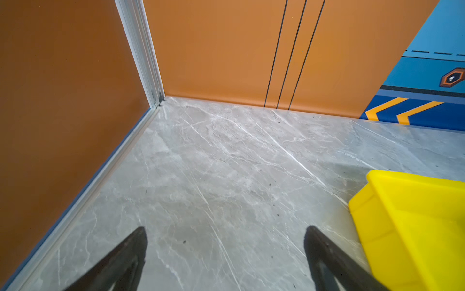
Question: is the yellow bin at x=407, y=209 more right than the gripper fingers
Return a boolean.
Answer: true

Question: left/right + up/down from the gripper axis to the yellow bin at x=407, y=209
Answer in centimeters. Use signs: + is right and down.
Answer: [29, 12]

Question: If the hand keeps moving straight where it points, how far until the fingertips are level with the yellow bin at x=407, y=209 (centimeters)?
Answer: 12

